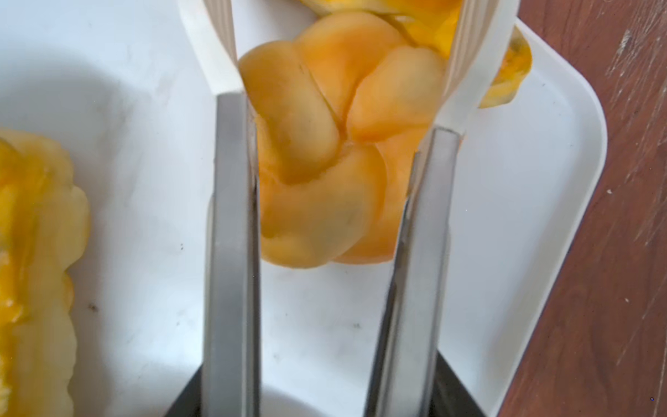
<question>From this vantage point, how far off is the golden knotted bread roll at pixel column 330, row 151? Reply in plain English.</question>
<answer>About 12.3 centimetres.</answer>
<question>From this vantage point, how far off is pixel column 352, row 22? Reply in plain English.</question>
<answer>About 12.9 centimetres.</answer>
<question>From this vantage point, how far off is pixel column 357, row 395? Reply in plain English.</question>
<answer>About 16.9 centimetres.</answer>
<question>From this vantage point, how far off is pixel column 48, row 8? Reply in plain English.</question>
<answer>About 12.6 centimetres.</answer>
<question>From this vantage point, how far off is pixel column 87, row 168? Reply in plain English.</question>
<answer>About 13.5 centimetres.</answer>
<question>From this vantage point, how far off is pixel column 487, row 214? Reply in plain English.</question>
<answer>About 18.1 centimetres.</answer>
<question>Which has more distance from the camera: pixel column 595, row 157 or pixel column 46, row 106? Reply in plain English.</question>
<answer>Pixel column 595, row 157.</answer>
